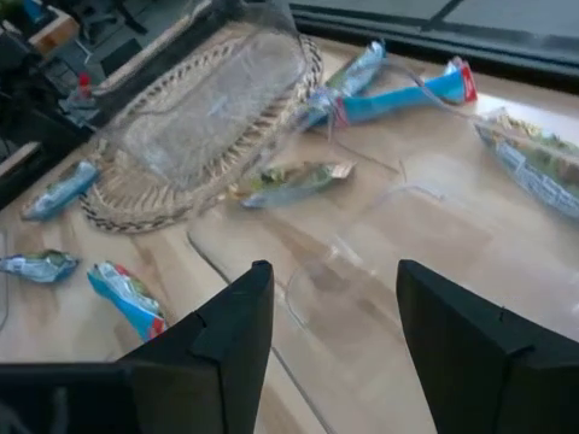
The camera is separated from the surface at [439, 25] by 42.1 cm.
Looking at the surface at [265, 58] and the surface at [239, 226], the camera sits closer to the surface at [239, 226].
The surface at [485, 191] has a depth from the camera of 28.3 cm.
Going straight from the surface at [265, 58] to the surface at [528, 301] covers 46.2 cm.
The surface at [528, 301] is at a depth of 22.7 cm.
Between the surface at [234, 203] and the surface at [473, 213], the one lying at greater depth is the surface at [234, 203].
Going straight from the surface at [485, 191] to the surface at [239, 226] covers 21.6 cm.
